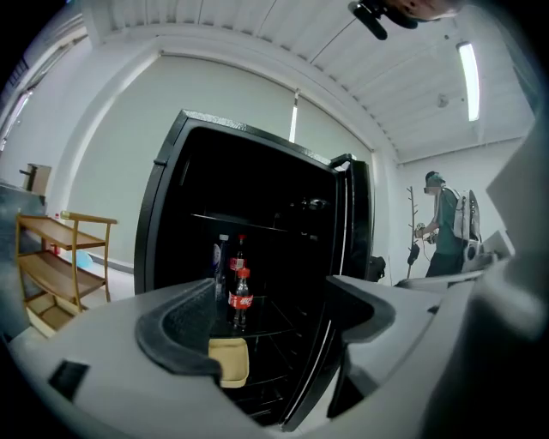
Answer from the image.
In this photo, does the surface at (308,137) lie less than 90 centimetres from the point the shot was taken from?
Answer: no
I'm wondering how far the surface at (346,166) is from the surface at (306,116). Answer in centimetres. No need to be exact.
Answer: ~151 centimetres
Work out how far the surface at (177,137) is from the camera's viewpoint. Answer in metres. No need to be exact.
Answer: ~0.16 metres
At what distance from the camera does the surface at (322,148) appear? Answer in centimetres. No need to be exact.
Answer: ~135 centimetres
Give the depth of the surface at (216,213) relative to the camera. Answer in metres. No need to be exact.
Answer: ~0.44 metres
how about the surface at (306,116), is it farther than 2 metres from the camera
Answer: no
